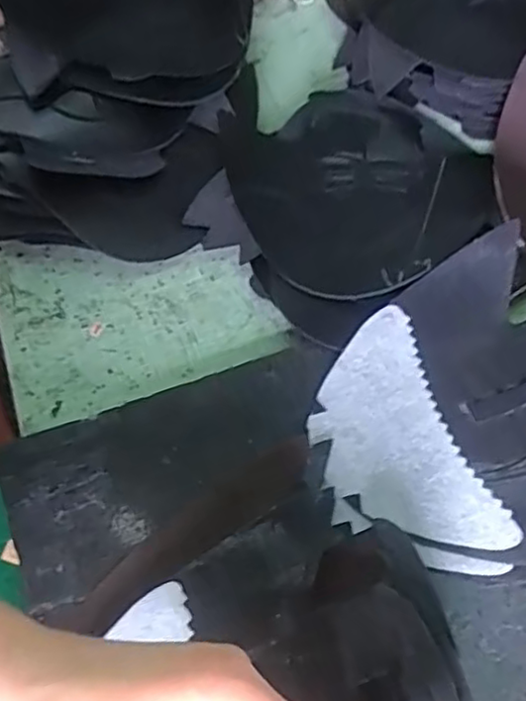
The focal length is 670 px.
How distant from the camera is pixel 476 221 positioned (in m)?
0.447

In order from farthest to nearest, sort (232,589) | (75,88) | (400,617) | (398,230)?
(75,88), (398,230), (232,589), (400,617)

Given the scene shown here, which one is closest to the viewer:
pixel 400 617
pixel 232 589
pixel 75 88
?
pixel 400 617

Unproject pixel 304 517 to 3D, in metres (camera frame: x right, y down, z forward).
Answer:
(0.021, 0.086, 0.323)

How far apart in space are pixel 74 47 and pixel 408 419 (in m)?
0.348

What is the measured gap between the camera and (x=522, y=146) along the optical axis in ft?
1.645

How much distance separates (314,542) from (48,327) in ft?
0.791

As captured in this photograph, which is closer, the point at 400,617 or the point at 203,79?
the point at 400,617

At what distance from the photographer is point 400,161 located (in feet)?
1.579

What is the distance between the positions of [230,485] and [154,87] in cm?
29.2

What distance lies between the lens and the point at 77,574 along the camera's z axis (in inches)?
13.22

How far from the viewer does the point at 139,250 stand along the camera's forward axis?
0.469 meters

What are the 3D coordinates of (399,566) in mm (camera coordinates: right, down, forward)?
(62, 100, 292)

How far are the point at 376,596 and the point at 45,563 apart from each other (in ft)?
0.579

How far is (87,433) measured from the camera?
38.2cm

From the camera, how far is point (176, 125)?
49.2cm

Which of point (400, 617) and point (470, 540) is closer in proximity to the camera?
point (400, 617)

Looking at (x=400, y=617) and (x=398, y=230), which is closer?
(x=400, y=617)

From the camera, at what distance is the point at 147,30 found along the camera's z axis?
515 millimetres

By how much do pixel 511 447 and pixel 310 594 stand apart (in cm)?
13.4

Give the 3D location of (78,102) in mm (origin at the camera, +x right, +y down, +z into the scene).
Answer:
(-128, -163, 503)

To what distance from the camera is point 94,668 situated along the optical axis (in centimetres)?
19.9

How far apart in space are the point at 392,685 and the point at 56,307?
12.80 inches
